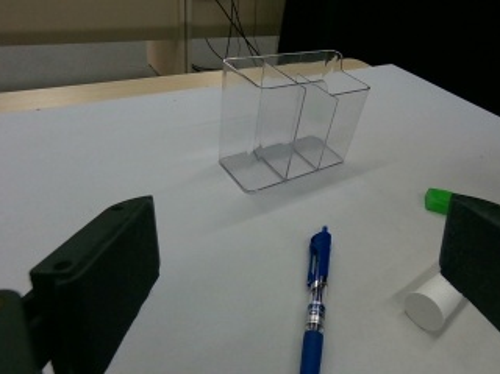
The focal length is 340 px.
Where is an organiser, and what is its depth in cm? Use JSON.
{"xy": [291, 117], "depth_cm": 27.4}
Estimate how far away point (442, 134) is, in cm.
46.3
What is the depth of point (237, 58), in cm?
28.3
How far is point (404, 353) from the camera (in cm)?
20.8
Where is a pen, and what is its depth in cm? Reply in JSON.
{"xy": [316, 299], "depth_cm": 22.1}
